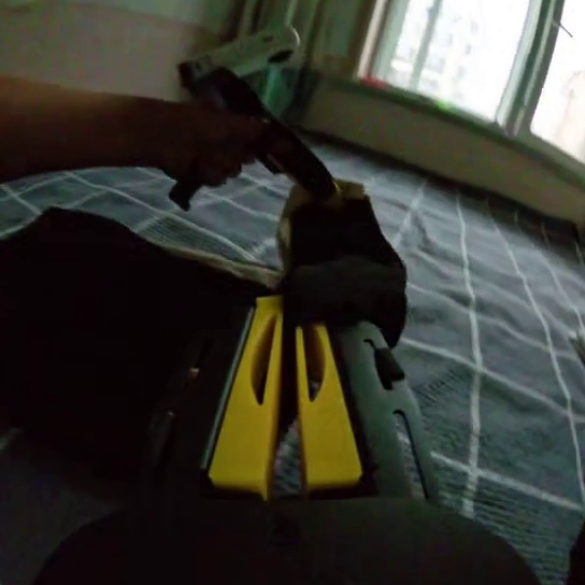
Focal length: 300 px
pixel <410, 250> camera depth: 0.8 m.
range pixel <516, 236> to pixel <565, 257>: 0.3 m.
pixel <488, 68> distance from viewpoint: 1.5 m.
